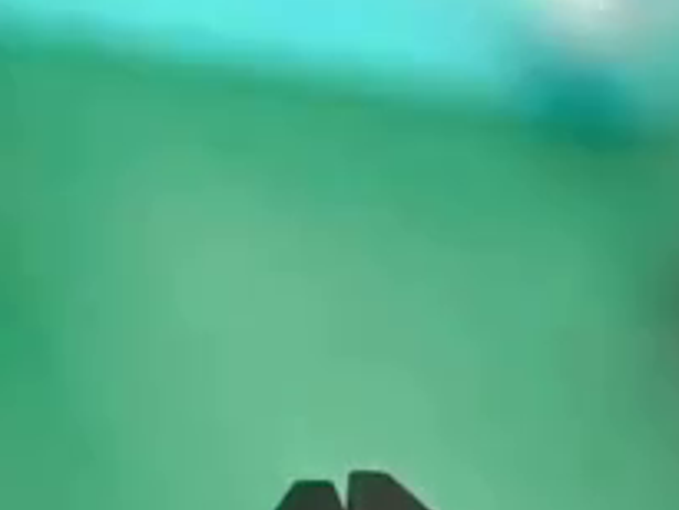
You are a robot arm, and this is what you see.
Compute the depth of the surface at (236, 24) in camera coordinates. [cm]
30.5 cm

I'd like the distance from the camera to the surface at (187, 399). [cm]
26.9 cm

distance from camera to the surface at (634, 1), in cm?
31.2 cm

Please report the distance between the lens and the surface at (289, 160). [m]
0.307 m

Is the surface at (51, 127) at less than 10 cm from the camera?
no

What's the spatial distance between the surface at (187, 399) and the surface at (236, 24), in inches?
4.2 in

